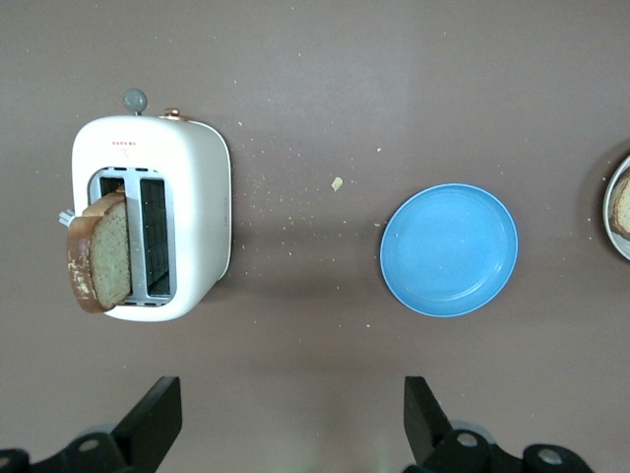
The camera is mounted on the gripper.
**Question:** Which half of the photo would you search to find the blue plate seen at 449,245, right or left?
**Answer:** right

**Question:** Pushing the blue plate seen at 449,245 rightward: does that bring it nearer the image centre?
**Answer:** no

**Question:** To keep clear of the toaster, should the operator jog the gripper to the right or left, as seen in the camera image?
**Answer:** right

